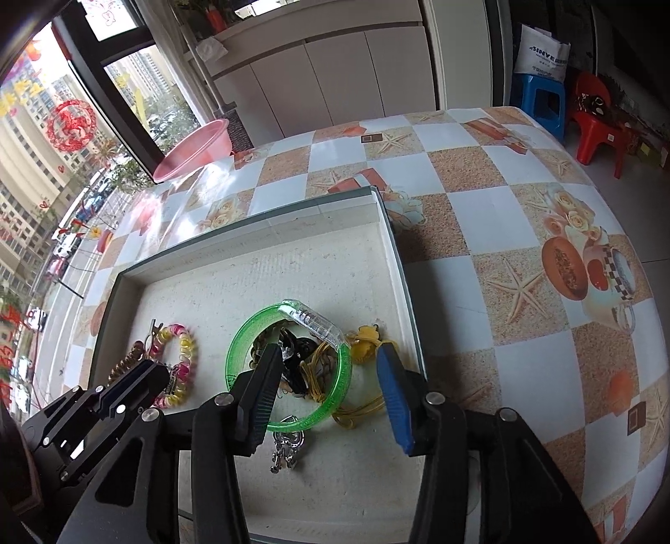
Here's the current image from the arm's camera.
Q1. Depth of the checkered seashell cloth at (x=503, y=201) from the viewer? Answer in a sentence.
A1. From the viewpoint of this photo, the checkered seashell cloth at (x=503, y=201) is 16.9 centimetres away.

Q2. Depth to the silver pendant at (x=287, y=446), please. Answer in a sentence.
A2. The distance between the lens and the silver pendant at (x=287, y=446) is 12.1 centimetres.

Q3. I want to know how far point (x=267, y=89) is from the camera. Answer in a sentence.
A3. In camera coordinates, point (x=267, y=89) has a depth of 101.3 centimetres.

